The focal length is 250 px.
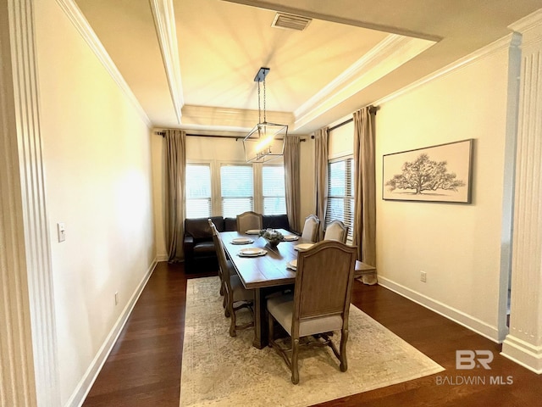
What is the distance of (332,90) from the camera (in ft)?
12.8

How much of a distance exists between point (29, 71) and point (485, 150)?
11.3 feet

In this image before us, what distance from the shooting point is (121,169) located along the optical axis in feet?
9.63

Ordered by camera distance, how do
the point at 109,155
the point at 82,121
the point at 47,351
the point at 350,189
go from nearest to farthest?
the point at 47,351, the point at 82,121, the point at 109,155, the point at 350,189

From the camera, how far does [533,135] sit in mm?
1991

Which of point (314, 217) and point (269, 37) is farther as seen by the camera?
point (314, 217)

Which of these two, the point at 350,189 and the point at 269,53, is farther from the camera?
the point at 350,189

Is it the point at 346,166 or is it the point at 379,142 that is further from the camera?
the point at 346,166

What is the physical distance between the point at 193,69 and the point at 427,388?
394 centimetres

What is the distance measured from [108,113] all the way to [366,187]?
3386 mm

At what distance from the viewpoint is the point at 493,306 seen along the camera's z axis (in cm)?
240

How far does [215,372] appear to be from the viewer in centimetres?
202

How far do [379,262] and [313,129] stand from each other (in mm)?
3043

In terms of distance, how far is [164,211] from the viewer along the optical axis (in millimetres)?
5184

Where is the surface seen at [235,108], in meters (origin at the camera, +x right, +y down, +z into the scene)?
(-0.69, -1.82, 4.87)

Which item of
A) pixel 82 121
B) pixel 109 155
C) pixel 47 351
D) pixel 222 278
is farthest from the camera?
pixel 222 278

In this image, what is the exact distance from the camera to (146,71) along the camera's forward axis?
2.64 m

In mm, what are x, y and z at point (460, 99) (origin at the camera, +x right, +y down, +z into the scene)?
(1965, -1077, 2643)

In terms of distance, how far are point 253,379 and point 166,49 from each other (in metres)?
2.94

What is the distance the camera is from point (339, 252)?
6.07ft

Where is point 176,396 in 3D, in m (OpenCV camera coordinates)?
(-0.66, 1.35, 1.79)

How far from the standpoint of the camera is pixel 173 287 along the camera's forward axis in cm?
384

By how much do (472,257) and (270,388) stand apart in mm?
2323
